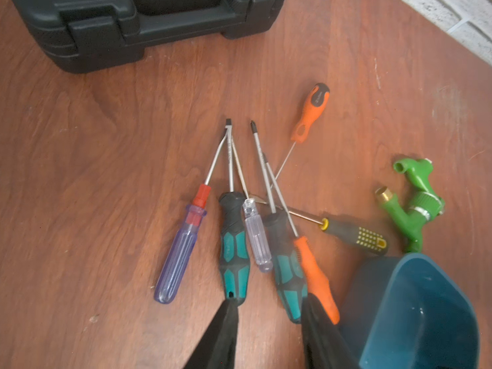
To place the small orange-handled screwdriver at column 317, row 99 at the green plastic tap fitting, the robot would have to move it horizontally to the right in the image.
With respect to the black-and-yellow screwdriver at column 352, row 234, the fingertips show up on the left side of the frame.
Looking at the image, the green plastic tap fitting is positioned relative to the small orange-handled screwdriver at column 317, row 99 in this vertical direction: down.
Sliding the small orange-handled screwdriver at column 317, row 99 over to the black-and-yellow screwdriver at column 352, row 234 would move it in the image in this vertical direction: down.
